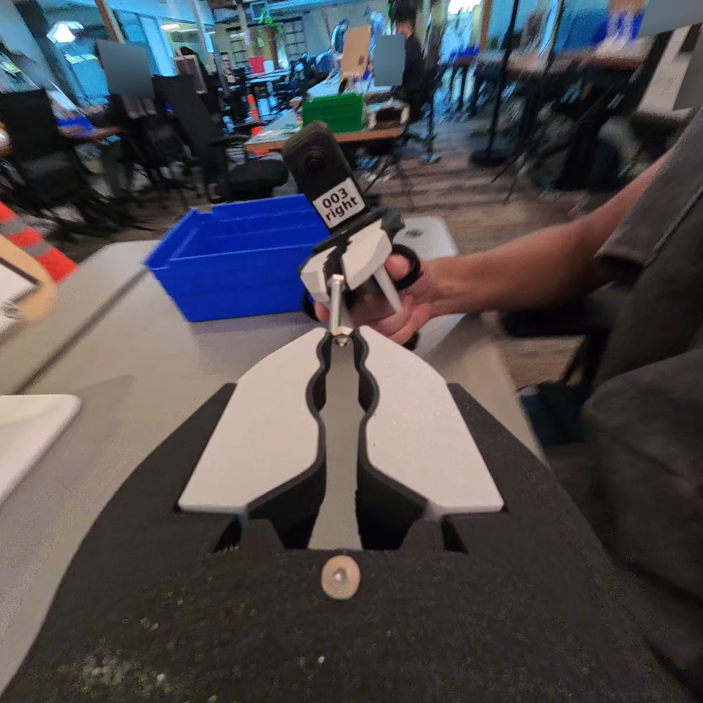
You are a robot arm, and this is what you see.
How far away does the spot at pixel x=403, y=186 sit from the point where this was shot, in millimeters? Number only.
3033
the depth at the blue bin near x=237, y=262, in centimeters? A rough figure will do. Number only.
40
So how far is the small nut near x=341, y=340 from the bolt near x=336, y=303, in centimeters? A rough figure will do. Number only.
3
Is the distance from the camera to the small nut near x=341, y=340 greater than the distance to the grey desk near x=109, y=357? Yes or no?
No.
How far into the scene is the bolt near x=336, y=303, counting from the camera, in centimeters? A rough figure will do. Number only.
17
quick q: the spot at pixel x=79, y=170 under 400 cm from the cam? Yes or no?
Yes.
